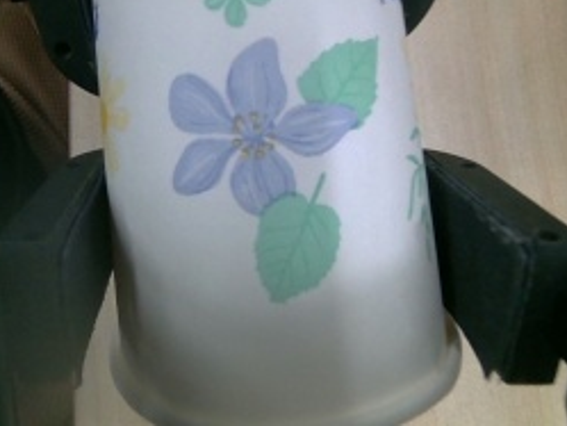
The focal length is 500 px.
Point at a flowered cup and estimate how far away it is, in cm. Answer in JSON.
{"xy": [285, 329], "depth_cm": 5.9}
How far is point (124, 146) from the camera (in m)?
0.067
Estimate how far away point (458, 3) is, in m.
0.167
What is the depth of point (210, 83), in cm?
6.0
